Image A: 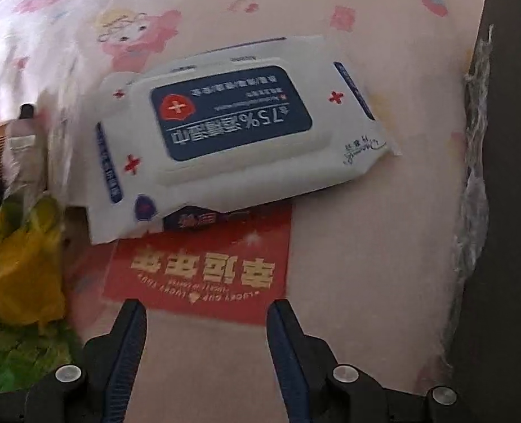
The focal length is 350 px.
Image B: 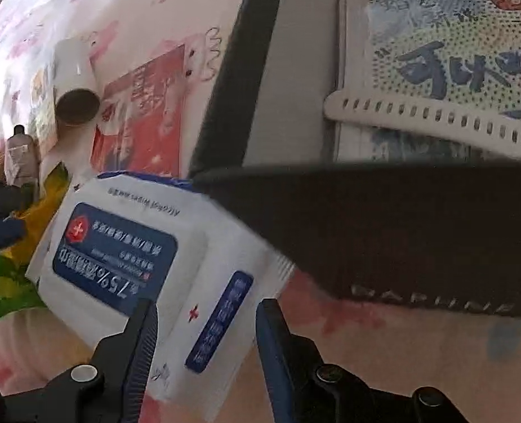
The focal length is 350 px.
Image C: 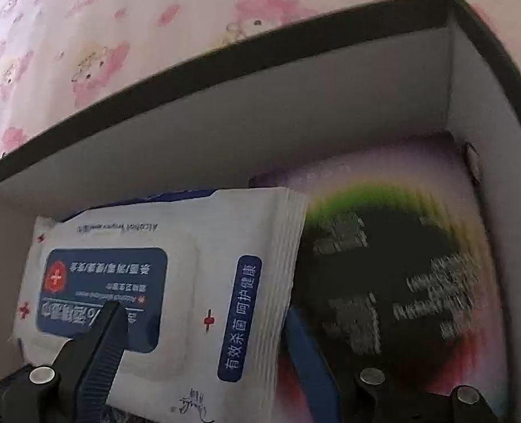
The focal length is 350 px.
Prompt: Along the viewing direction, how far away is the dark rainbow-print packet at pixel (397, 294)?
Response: Looks like 12.2 centimetres.

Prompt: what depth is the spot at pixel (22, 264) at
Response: 20.5 centimetres or so.

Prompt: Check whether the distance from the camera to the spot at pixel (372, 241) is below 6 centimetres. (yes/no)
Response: no

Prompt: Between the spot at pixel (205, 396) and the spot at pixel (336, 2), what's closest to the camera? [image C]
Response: The spot at pixel (205, 396) is closest.

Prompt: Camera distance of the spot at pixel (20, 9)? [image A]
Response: Looks like 32.3 centimetres.

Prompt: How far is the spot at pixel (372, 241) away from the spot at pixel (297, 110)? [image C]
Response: I'd say 5.9 centimetres.

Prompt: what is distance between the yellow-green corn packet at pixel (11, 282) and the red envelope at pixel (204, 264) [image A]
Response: Best guess: 10.6 centimetres.

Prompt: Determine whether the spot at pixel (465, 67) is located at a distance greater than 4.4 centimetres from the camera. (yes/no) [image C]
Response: yes

